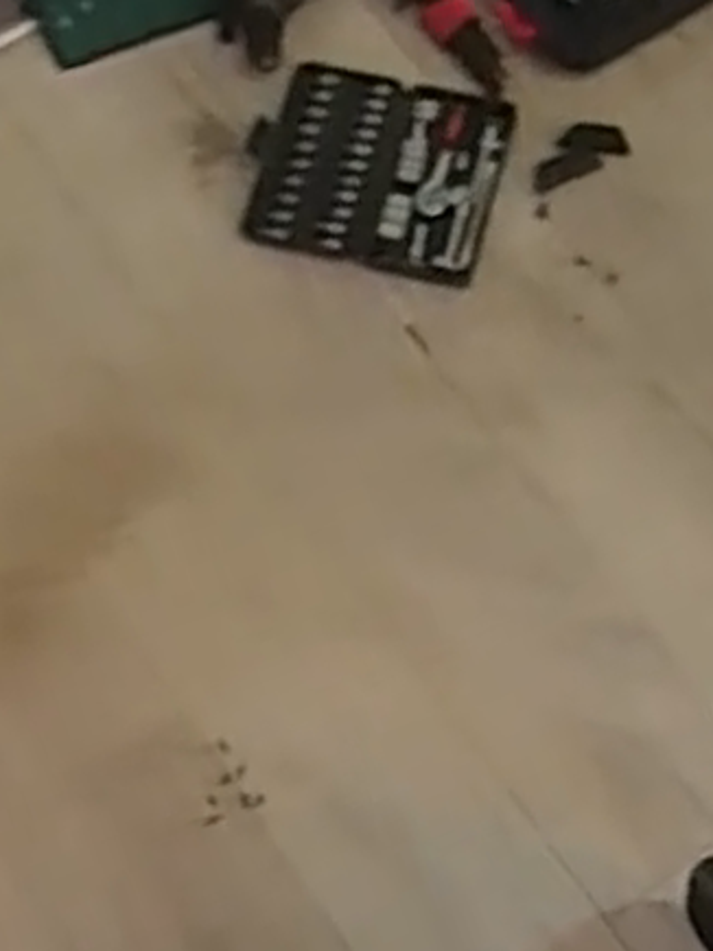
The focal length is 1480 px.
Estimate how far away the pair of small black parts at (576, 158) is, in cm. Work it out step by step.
Edges: (532, 182), (625, 136)
Physical size ≈ 11.2 cm
Size in the image = √((625 - 532)² + (182 - 136)²) = 104 px
Depth = focal length × physical size / size in the image = 1480 × 11.2 / 104 = 159.4 cm
